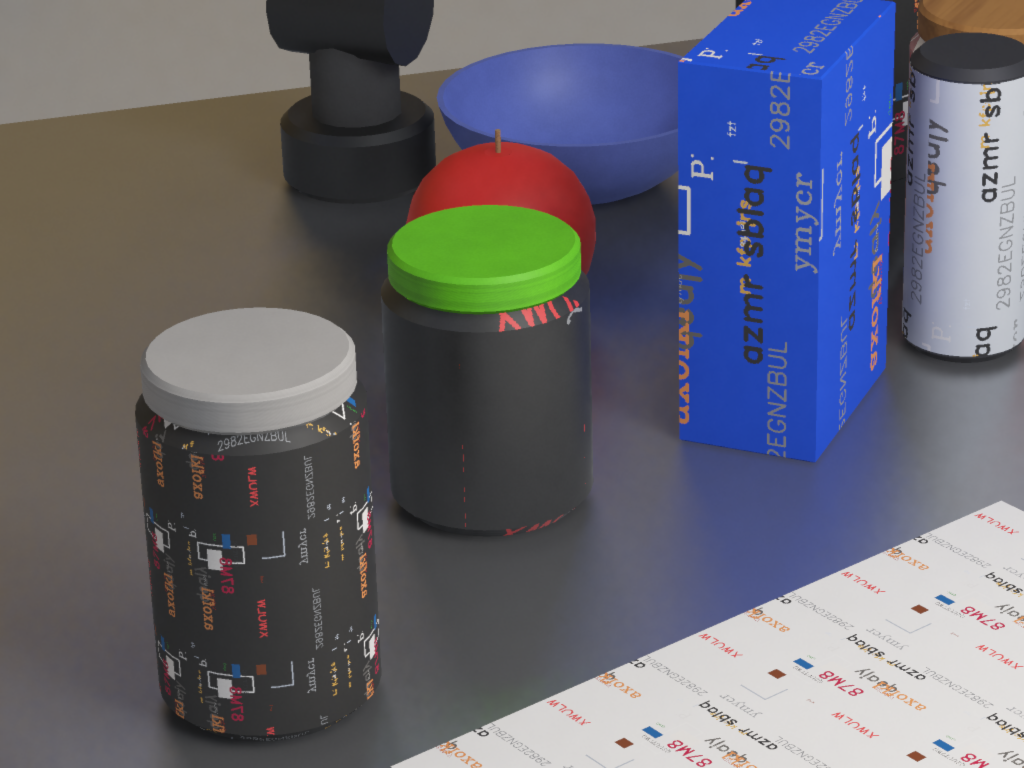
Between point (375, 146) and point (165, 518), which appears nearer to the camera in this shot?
point (165, 518)

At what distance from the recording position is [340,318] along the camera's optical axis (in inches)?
55.92

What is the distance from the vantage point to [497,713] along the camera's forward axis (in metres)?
1.12

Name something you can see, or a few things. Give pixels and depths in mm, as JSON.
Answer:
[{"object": "bowl", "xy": [575, 111], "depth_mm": 1597}]

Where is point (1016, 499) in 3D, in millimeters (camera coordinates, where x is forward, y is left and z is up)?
(1250, -199, -46)

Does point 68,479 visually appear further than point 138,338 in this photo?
No

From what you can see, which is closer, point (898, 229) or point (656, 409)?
point (656, 409)

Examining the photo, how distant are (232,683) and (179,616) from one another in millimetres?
29

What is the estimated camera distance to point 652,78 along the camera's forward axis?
158.9 centimetres

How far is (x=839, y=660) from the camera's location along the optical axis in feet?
3.75

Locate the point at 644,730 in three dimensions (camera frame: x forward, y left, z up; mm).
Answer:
(1104, -46, -121)

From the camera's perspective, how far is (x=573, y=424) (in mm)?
1225

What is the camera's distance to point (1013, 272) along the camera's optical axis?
1346mm

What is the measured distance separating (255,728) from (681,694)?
5.99 inches

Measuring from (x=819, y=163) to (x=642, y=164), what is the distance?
27.4 centimetres

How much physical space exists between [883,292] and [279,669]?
370mm

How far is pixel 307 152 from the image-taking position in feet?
5.03

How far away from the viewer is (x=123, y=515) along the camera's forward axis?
125.8cm
